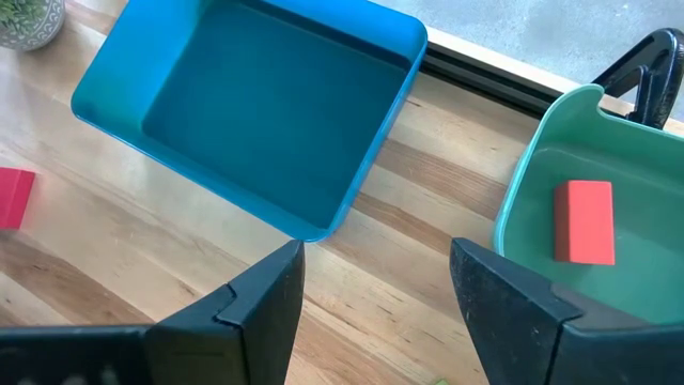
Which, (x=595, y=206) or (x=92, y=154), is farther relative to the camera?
(x=92, y=154)

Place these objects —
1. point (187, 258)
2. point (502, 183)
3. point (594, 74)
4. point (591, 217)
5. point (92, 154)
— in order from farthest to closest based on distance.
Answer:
point (594, 74)
point (92, 154)
point (187, 258)
point (502, 183)
point (591, 217)

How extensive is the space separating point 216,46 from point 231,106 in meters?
0.068

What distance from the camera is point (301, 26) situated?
34.2 centimetres

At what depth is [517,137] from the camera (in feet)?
0.994

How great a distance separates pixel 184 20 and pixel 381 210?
275 mm

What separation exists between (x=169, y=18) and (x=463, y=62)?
28.1 cm

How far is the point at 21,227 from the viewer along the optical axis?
0.353 meters

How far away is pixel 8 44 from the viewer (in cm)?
35.7

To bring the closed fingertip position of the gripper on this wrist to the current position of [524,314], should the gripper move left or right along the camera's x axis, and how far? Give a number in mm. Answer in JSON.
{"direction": "right", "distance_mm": 25}

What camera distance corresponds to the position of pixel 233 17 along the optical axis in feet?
1.161

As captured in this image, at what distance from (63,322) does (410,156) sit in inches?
14.35

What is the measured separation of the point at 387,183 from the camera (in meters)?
0.312

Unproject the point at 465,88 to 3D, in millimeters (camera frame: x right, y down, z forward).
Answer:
(106, -95, 312)

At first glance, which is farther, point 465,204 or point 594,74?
point 594,74

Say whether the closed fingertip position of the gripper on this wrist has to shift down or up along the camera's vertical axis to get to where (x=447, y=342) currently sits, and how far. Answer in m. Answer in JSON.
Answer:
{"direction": "down", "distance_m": 0.105}

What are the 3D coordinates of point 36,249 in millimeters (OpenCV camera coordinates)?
(-313, 57, 346)

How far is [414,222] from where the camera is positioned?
304mm

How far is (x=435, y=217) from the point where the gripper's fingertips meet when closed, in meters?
0.204

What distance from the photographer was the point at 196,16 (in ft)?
1.172

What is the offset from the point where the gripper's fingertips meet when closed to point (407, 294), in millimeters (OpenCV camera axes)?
(41, 67, 186)

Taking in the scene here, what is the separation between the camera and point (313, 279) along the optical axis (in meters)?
0.306

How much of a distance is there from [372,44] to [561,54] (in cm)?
115.7

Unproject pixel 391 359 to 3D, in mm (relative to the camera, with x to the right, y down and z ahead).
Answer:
(37, 139, 289)

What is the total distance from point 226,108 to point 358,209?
164 millimetres

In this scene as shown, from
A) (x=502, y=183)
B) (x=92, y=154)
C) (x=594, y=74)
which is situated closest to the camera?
(x=502, y=183)

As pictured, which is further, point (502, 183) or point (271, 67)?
point (271, 67)
